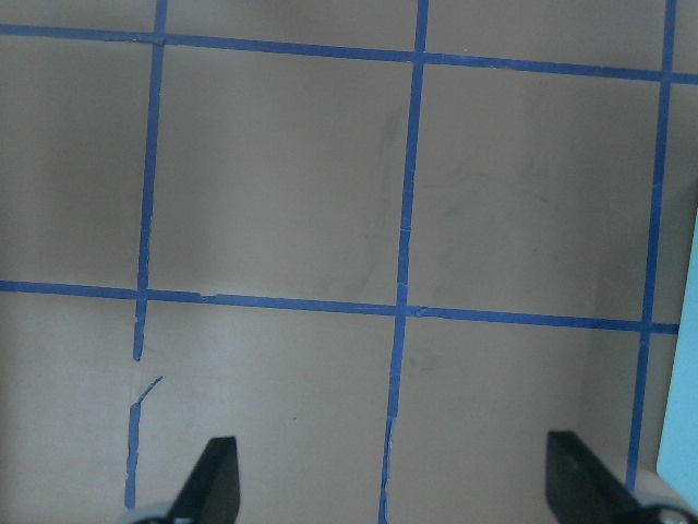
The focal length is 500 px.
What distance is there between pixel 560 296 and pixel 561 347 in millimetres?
50

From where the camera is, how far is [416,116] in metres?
0.476

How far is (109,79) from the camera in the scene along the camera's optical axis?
1.536ft

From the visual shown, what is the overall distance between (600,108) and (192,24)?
393mm

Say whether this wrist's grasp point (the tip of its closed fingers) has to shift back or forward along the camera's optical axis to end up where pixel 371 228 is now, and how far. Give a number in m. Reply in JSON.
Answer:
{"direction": "forward", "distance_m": 0.320}

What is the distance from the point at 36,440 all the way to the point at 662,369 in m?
0.611

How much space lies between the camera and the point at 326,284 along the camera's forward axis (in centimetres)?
48.1

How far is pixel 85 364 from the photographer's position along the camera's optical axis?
0.479 m

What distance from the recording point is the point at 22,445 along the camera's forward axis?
1.577 ft

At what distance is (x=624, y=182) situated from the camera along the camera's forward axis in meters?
0.483

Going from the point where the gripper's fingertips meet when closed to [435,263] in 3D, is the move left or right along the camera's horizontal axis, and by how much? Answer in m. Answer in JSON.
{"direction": "right", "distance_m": 0.066}

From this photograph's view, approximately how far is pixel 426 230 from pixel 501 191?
80 millimetres

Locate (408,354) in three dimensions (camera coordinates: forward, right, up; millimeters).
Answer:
(486, 51, -92)

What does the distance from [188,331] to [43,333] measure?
13.7 centimetres

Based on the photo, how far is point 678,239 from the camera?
1.597 ft

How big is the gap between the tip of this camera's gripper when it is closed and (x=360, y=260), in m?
0.327

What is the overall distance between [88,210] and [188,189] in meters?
0.095

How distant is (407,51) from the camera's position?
0.474 metres

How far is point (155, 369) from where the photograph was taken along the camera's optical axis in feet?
1.577

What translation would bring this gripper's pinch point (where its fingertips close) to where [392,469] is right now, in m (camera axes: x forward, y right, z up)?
(0.331, 0.025, -0.145)

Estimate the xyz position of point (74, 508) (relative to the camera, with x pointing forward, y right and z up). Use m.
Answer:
(0.484, -0.272, -0.241)

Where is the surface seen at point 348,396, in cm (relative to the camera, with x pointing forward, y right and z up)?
(48.6, -0.7, -13.3)
